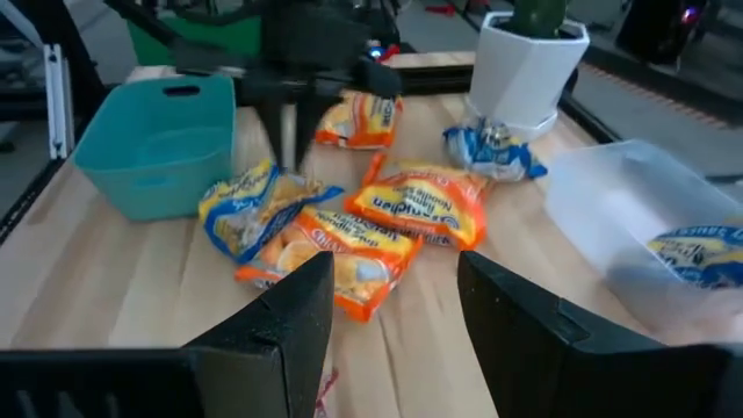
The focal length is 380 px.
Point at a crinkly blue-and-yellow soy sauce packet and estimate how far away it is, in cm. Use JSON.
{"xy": [485, 150], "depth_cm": 42.9}
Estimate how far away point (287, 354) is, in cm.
6.2
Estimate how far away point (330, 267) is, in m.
0.094
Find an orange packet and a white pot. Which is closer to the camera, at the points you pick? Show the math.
Orange packet: pixel (422, 197), depth ~ 38.7 cm
White pot: pixel (525, 65), depth ~ 45.7 cm
Compare the depths: 38.7 < 45.7
Answer: orange packet
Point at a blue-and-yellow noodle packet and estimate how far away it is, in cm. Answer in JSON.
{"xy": [251, 204], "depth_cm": 36.2}
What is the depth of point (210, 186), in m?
0.396
